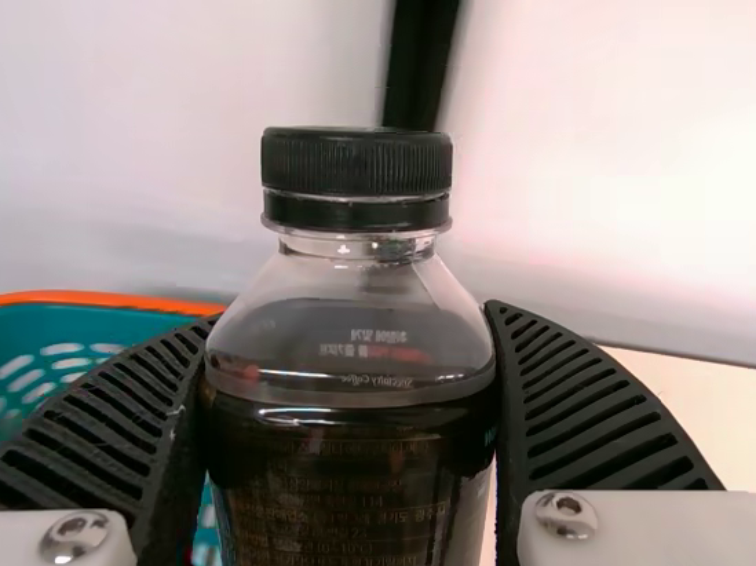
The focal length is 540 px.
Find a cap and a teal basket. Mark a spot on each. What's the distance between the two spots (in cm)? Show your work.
Cap: at (331, 179), depth ≈ 9.4 cm
Teal basket: at (21, 351), depth ≈ 40.0 cm
Offset across the image ≈ 27.5 cm
Depth offset = 40.0 - 9.4 = 30.6 cm
Distance = sqrt(offset across the image^2 + depth offset^2) = sqrt(27.5^2 + 30.6^2) = 41.1 cm
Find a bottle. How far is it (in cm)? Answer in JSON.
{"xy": [349, 395], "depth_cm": 8.9}
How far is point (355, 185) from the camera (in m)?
0.094
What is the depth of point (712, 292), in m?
0.481
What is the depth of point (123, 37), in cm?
34.9
